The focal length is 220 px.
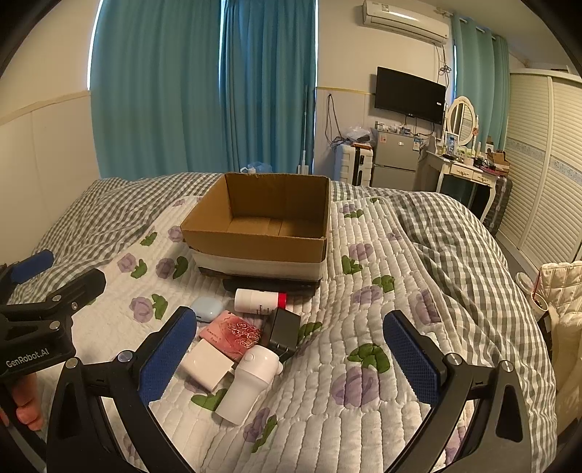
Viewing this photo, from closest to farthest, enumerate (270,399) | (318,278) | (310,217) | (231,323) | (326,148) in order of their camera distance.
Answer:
(270,399), (231,323), (318,278), (310,217), (326,148)

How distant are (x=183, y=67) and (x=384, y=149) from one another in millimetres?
1726

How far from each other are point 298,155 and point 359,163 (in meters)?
0.749

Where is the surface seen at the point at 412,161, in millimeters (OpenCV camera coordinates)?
(1049, -719, 1635)

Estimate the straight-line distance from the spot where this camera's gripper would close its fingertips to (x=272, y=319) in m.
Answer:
0.180

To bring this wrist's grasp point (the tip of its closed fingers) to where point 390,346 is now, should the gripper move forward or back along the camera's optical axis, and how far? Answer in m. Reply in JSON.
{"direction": "back", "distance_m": 0.038}

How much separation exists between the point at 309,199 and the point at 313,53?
2.078m

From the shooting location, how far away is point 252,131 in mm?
2113

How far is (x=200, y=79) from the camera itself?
4.553 feet

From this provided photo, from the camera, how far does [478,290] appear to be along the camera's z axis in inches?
8.63

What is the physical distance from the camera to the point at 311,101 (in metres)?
1.867

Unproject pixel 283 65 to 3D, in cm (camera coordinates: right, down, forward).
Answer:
(-7.7, -176.1, 168.9)

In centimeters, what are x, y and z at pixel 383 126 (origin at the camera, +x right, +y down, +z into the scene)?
(82.2, -104.8, 167.4)

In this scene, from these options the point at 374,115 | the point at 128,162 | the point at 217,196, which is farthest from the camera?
the point at 374,115

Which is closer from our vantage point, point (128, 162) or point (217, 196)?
point (217, 196)

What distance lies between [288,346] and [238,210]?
334 mm

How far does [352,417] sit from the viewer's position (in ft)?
0.418

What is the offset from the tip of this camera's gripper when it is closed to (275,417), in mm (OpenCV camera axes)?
(-15, 126, 36)

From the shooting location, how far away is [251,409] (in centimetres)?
20.0

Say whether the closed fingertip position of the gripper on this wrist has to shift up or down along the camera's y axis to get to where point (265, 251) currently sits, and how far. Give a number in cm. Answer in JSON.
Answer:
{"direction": "up", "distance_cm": 2.7}

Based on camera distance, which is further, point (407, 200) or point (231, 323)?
point (407, 200)

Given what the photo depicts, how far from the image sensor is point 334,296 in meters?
0.334

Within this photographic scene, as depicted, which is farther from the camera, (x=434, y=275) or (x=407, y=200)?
(x=407, y=200)

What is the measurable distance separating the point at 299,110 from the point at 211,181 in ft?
5.810

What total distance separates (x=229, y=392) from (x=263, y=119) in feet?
7.643

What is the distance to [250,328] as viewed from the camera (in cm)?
30.4

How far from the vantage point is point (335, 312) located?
289 millimetres
